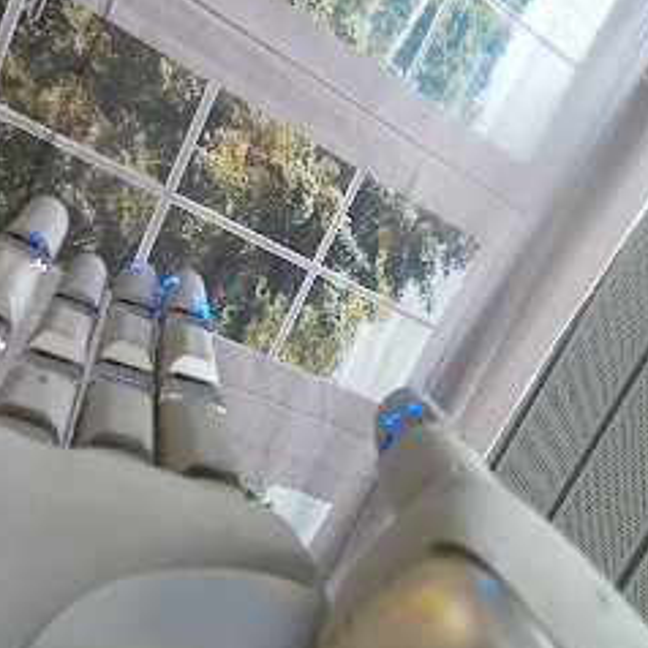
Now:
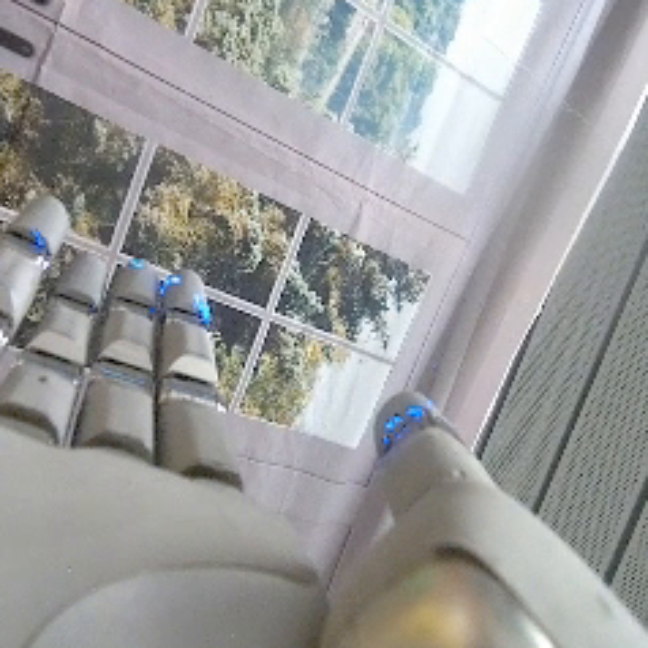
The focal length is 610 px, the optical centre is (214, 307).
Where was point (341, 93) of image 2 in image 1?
[409, 48]
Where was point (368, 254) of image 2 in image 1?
[421, 216]
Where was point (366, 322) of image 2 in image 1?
[411, 284]
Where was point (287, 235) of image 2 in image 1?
[340, 189]
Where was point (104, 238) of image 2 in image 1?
[161, 177]
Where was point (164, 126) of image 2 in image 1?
[228, 70]
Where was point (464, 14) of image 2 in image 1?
out of view
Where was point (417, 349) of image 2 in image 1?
[461, 317]
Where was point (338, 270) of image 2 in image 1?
[389, 230]
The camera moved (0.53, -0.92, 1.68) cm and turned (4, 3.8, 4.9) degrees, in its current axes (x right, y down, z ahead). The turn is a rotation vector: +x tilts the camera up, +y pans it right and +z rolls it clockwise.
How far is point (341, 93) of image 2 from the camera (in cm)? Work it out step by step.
Same point in image 1: (409, 48)
Lens distortion: small, but non-square pixels can throw off triangulation
Depth ≈ 67.9 cm
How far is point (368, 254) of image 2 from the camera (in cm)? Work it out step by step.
Same point in image 1: (421, 216)
Lens distortion: small, but non-square pixels can throw off triangulation
Depth ≈ 74.2 cm
